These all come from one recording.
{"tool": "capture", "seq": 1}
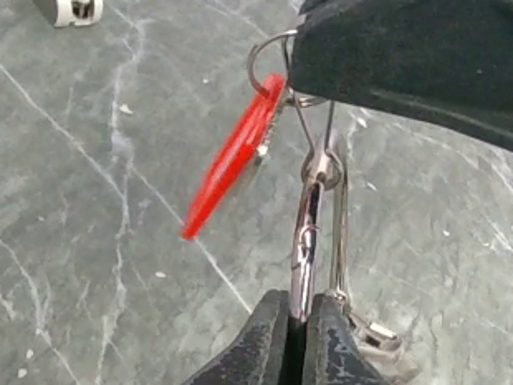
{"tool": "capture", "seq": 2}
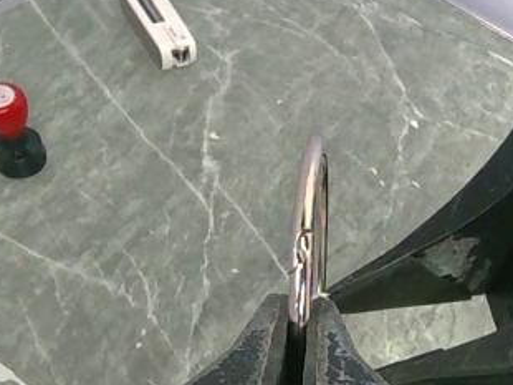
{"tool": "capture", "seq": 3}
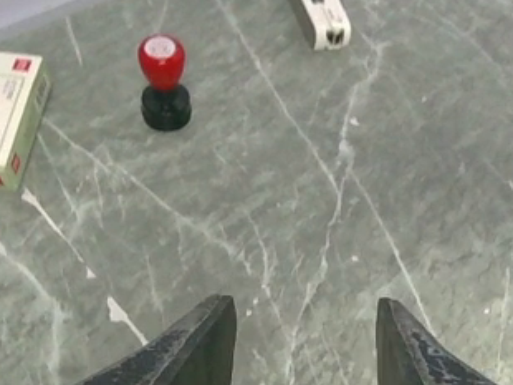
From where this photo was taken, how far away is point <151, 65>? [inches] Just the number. 20.0
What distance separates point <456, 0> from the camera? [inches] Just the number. 27.2
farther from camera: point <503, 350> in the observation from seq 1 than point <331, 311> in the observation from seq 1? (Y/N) Y
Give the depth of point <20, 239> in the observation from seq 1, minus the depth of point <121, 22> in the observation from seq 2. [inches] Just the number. -12.1
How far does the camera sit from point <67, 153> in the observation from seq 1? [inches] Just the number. 16.8
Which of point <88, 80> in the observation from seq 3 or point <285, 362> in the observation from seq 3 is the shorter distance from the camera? point <285, 362> in the observation from seq 3
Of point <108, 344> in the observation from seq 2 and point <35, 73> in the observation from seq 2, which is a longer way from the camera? point <35, 73> in the observation from seq 2
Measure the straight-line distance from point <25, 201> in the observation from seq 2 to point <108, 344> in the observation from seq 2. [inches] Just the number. 5.7
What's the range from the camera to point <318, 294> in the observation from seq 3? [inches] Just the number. 18.7
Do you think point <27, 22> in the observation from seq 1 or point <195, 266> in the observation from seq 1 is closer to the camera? point <195, 266> in the observation from seq 1
